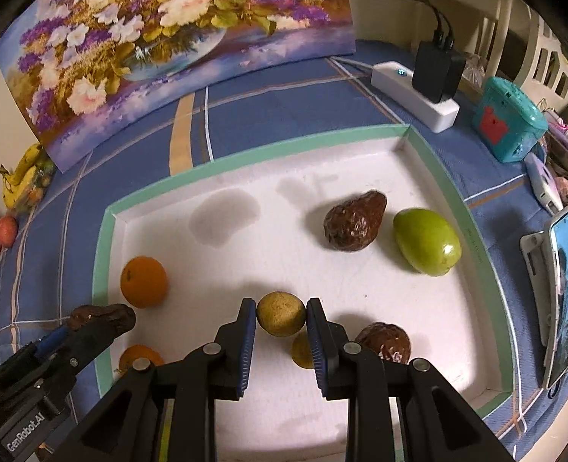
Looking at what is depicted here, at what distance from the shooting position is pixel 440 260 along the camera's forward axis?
11.5 cm

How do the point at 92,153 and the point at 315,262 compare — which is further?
the point at 92,153

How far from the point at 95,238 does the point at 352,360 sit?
26.8 cm

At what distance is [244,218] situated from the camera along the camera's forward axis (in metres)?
0.18

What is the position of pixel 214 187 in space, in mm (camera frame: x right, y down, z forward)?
(-59, -38, 190)

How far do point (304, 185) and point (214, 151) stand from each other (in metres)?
0.10

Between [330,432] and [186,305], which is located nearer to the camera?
[330,432]

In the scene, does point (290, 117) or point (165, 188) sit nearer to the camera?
point (165, 188)

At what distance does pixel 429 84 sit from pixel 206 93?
28.8 cm

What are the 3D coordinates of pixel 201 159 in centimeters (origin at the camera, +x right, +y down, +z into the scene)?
(-8.0, -7.0, 20.8)

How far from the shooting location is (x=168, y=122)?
0.26m

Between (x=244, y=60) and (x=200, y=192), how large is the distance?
23.7 cm

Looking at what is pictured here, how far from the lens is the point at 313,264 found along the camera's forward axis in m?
0.15

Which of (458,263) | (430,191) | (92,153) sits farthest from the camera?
(92,153)

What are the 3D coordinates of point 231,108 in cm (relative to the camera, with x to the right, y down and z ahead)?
(-6.2, -14.8, 24.6)

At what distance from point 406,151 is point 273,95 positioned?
0.17 meters

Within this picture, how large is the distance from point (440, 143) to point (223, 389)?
26.8cm

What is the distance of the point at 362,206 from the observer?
0.453 ft

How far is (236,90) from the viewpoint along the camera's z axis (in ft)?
0.89

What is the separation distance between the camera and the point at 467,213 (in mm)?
127

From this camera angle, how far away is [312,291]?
0.15m

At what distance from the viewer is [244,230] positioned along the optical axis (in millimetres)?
173

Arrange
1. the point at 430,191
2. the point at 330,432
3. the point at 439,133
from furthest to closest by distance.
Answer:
the point at 439,133 → the point at 430,191 → the point at 330,432
